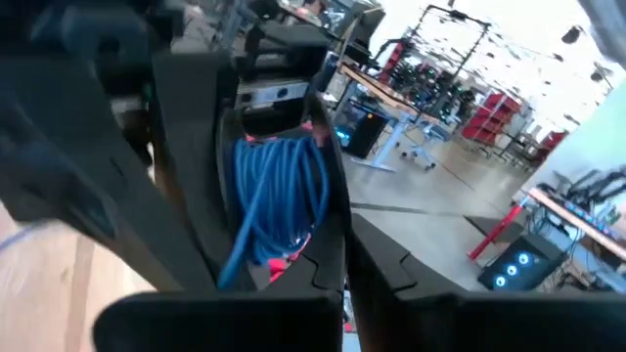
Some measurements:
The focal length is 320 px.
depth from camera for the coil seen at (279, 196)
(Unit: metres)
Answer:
That's 0.113 m.
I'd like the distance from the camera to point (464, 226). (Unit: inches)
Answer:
Looks like 134.4 in.
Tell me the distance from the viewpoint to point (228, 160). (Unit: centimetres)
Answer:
It's 11.6 cm away.
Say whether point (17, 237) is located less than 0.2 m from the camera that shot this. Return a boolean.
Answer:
false
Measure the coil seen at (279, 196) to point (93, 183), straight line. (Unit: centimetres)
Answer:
Roughly 5.6 cm.
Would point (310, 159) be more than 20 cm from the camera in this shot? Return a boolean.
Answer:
false
